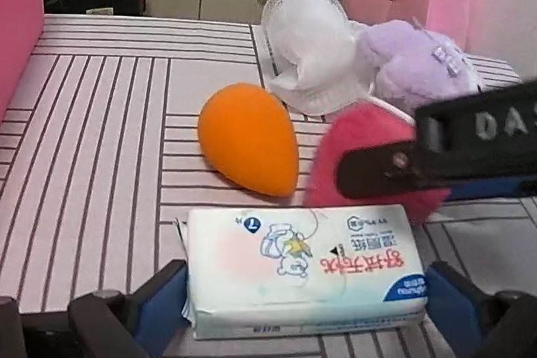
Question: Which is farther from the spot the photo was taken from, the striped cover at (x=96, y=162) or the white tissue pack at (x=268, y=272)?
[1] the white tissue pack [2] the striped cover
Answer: [2] the striped cover

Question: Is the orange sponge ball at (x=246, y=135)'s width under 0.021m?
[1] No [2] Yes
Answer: [1] No

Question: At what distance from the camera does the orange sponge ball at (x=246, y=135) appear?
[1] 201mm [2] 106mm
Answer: [1] 201mm

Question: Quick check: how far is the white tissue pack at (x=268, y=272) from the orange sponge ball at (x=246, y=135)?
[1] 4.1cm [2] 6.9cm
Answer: [2] 6.9cm

